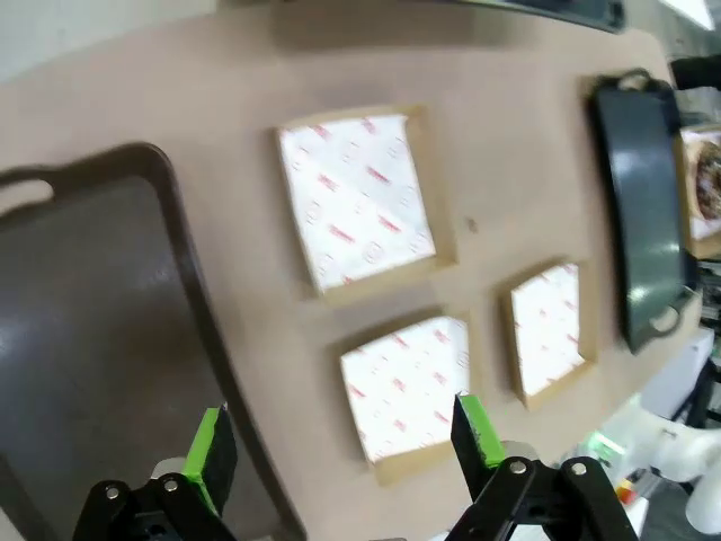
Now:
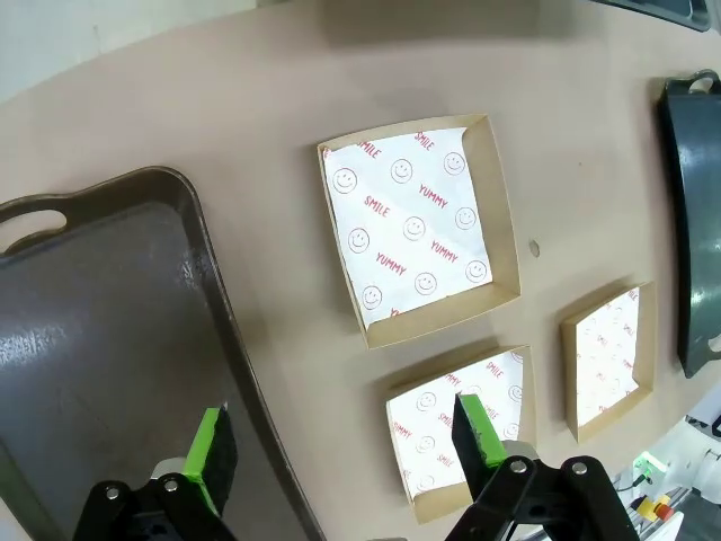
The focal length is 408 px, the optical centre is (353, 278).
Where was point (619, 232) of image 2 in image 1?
[553, 214]
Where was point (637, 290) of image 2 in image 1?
[573, 266]
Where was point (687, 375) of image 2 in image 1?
[633, 353]
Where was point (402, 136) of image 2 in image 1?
[350, 122]
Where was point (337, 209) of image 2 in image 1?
[294, 184]
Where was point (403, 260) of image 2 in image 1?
[353, 232]
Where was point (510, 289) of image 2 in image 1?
[450, 259]
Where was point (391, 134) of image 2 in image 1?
[340, 120]
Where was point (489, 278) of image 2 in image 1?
[432, 251]
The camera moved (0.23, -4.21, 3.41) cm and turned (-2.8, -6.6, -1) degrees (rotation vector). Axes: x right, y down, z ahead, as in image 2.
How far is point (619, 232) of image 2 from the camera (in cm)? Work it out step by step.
Match in image 1: (553, 214)
Lens distortion: too large to triangulate
Depth by eye: about 36.9 cm
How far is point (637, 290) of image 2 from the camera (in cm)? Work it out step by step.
Match in image 1: (573, 266)
Lens distortion: too large to triangulate
Depth by eye: about 37.0 cm
